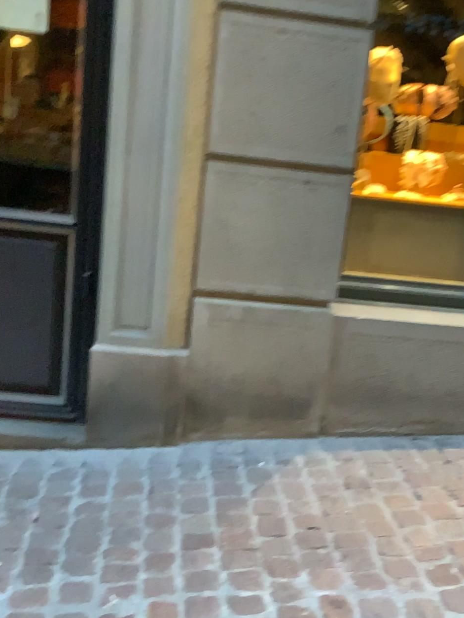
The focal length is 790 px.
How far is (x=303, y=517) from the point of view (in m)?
2.38

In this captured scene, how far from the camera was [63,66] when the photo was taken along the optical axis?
8.89 feet

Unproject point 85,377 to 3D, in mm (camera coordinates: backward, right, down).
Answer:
(-2853, -522, 242)

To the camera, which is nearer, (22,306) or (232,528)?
(232,528)

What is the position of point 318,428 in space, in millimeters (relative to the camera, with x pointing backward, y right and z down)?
(-2950, 324, 450)

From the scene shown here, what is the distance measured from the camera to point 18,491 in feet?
8.34

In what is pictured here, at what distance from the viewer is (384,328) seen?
2.87 metres

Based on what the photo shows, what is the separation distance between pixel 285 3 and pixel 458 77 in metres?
1.03

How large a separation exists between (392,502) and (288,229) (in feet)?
3.26

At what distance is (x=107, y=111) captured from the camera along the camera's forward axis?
2.67 metres

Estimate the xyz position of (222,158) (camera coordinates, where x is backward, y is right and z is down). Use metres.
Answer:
(-2.70, -0.03, -0.51)

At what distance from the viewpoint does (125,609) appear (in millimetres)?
1938

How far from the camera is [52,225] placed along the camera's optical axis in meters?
2.83

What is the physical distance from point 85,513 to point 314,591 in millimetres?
765

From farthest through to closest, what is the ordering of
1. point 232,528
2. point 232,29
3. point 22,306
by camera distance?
point 22,306
point 232,29
point 232,528

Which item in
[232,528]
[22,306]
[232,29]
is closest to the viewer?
[232,528]

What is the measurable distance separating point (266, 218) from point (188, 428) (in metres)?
0.81

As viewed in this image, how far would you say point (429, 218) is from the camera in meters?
3.14

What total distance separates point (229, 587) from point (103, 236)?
4.17 ft

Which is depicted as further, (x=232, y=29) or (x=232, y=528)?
(x=232, y=29)

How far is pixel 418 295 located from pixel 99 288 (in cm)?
121

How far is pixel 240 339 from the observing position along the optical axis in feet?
9.35
